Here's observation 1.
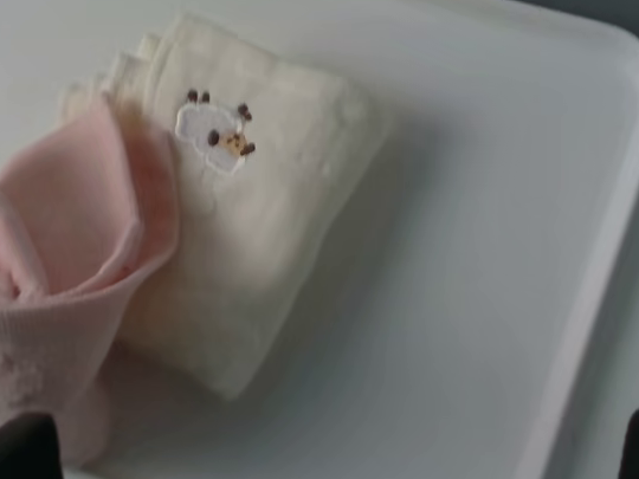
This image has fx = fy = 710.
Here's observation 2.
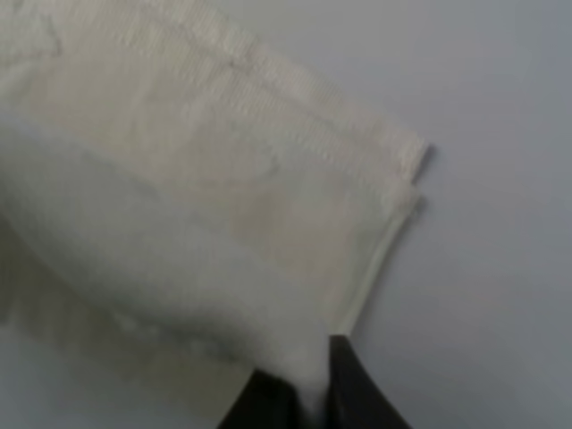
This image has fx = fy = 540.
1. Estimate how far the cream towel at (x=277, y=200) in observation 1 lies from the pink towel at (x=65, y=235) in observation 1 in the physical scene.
8.7 centimetres
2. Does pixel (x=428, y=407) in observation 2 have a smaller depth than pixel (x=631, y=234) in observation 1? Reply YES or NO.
YES
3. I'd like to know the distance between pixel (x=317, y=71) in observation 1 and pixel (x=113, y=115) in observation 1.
8.6 centimetres
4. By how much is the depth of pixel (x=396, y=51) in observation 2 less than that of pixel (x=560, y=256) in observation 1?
7.9 centimetres
